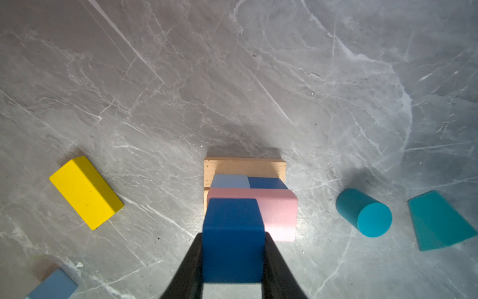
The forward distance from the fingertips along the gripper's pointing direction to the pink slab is 0.018 metres.
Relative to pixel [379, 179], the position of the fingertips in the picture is lower.
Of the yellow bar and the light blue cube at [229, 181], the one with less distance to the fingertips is the light blue cube.
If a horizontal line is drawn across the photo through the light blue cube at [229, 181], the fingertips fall below it.
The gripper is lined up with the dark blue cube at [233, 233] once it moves 0.001 metres right and 0.018 metres up.
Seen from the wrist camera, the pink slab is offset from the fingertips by 0.032 metres right.
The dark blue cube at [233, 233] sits 0.079 metres from the camera.
